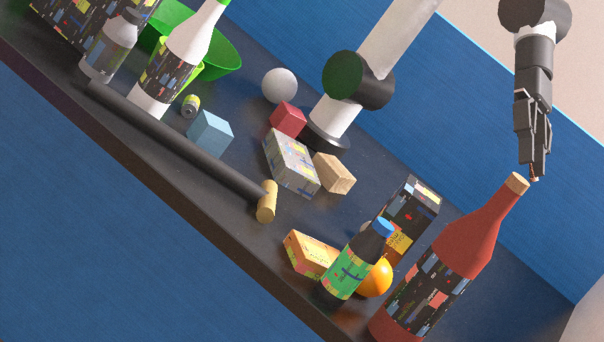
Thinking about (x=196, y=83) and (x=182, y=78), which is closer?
(x=182, y=78)

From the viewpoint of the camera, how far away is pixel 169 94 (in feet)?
6.343

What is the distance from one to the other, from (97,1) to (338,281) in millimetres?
582

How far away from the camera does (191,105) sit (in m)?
2.056

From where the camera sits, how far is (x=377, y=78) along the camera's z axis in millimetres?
2309

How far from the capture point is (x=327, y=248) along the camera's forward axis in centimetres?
191.2

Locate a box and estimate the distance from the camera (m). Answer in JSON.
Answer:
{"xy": [309, 254], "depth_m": 1.849}

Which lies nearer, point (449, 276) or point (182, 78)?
point (449, 276)

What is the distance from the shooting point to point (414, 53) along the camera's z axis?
258.8cm

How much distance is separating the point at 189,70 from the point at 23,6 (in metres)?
0.305

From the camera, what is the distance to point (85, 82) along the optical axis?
1.930 meters

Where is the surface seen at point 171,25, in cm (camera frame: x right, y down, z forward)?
(-24.1, -26.8, 239.5)

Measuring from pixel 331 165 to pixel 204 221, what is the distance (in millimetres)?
439

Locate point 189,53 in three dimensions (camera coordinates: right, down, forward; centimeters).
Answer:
(-16.5, -17.3, 190.4)

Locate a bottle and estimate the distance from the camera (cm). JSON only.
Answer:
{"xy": [354, 263], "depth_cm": 179.9}

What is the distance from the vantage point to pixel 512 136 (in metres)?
2.551

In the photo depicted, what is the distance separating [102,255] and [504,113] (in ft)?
3.106

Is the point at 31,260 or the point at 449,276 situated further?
the point at 31,260

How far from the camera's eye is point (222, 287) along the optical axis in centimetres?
279.5
